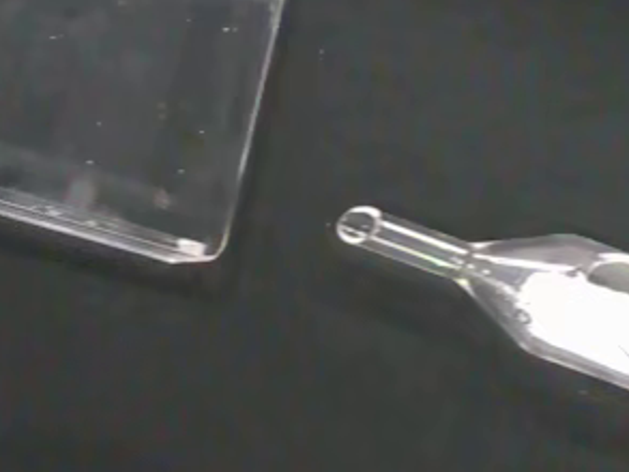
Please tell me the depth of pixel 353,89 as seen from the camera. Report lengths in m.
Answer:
I'd estimate 0.389 m.
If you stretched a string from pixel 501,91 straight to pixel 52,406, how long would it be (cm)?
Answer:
16.5 cm
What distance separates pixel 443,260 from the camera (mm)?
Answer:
I'd estimate 378 mm.
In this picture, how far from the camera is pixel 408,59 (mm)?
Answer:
That's 397 mm.
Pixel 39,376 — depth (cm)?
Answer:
34.1 cm, roughly.
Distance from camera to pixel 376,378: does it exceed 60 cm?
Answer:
No.
